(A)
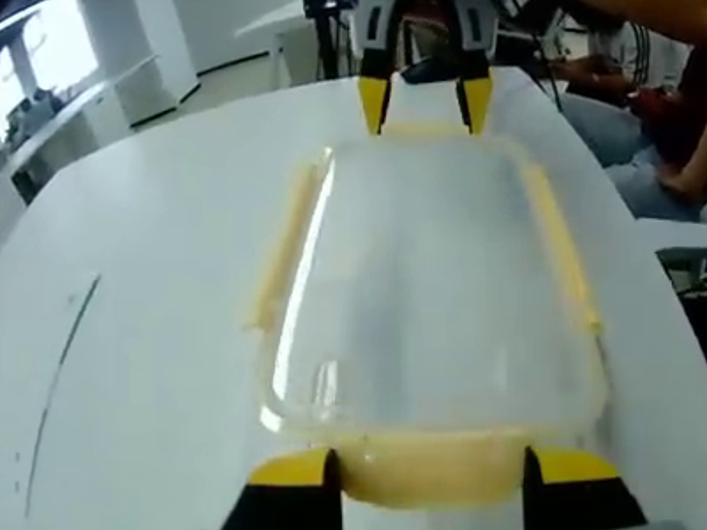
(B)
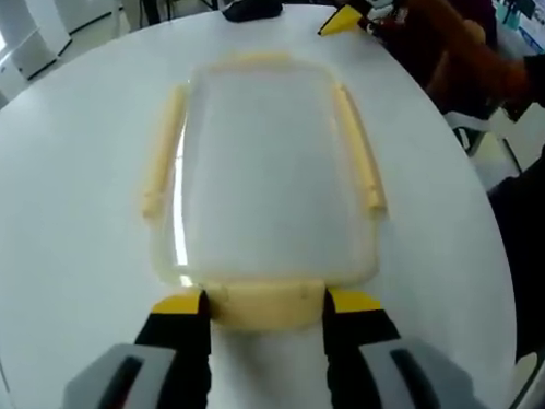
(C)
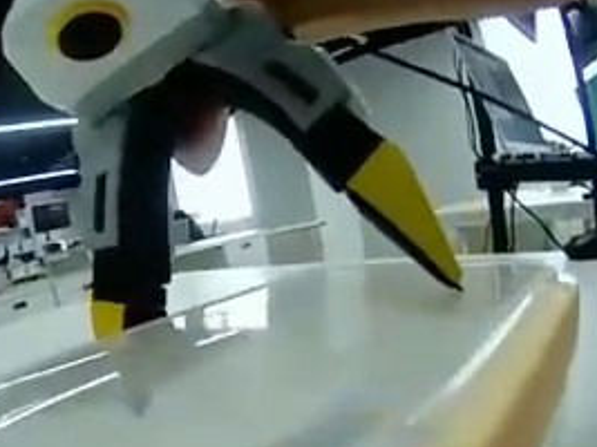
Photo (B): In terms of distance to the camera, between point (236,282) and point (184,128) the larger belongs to point (184,128).
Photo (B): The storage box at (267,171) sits sixteen centimetres from the camera.
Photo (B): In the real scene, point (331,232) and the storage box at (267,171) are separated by six centimetres, point to point.
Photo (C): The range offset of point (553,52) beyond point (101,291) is three hundred sixty-six centimetres.
